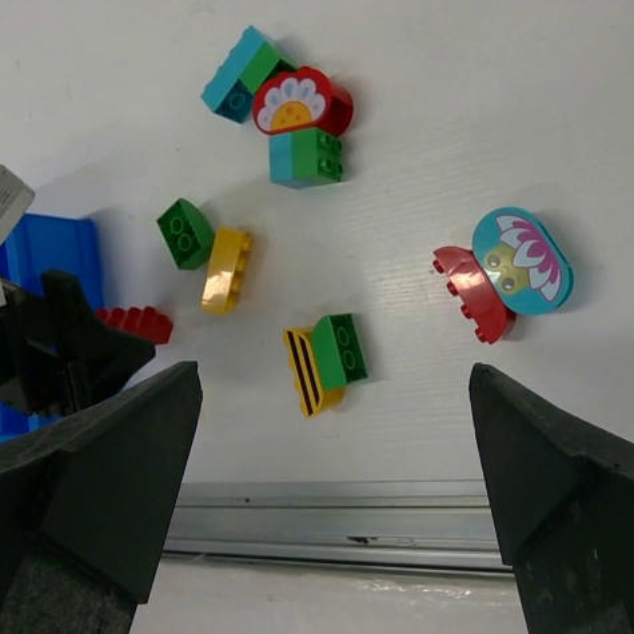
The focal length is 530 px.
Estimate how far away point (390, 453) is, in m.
0.360
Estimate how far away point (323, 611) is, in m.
0.383
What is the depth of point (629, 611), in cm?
6.8
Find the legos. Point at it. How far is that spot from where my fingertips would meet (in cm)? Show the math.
Where the fingertips would meet: pixel (332, 377), depth ≈ 14.9 cm
Legos: pixel (223, 267), depth ≈ 38.3 cm
Forward = object depth - fingertip depth = 38.3 - 14.9 = 23.4 cm
Right of the fingertips ≈ -8.9 cm
Down from the fingertips ≈ -5.0 cm
Distance = √(forward² + right² + down²) = √(23.4² + (-8.9)² + (-5.0)²) = 25.5 cm
